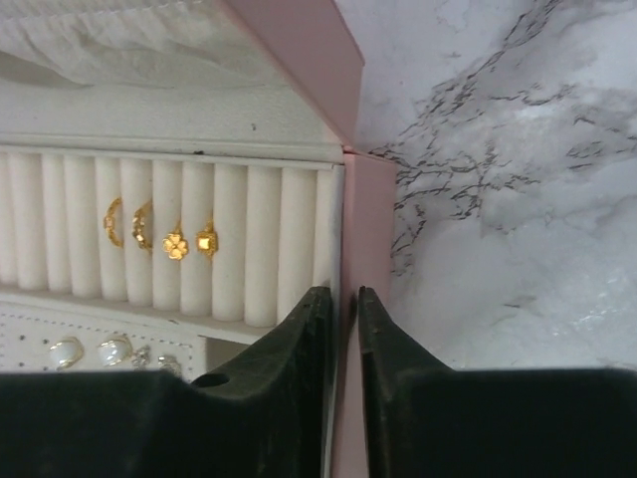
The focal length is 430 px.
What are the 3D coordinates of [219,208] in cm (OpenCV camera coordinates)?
(-3.5, -1.1, 16.0)

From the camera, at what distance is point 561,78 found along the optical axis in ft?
0.58

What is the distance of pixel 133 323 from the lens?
17.5 centimetres

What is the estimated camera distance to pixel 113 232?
0.581ft

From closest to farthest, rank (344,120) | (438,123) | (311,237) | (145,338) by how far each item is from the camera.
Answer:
1. (344,120)
2. (311,237)
3. (145,338)
4. (438,123)

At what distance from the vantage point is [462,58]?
7.45 inches

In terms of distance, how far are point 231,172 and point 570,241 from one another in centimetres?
14.7

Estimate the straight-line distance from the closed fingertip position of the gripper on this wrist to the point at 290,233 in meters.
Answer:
0.03

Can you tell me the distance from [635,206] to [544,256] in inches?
1.67

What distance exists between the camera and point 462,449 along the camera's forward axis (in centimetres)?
2.9

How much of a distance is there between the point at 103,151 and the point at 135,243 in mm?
36

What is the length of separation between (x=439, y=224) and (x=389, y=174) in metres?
0.04

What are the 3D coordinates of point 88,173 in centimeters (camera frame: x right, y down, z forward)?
(-9.1, -2.6, 17.9)

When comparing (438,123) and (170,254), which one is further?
(438,123)

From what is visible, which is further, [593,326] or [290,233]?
[593,326]

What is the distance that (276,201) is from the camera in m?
0.15

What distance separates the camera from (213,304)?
165 mm

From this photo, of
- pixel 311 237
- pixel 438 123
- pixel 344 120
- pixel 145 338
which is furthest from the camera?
pixel 438 123

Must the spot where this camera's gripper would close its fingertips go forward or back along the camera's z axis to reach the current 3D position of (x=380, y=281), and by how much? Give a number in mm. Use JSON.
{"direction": "forward", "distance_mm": 38}

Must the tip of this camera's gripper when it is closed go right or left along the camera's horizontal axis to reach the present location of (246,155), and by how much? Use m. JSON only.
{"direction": "left", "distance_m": 0.033}

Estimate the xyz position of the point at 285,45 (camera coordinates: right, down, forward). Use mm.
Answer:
(-6, -36, 81)

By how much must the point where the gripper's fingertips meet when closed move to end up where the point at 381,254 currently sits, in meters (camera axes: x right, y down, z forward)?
(0.018, -0.013, 0.037)

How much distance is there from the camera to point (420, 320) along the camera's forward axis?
0.690 ft

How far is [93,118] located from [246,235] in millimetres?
70

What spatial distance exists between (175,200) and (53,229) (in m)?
0.06

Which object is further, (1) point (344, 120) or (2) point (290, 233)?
(2) point (290, 233)

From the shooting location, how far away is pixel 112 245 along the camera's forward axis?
0.18m
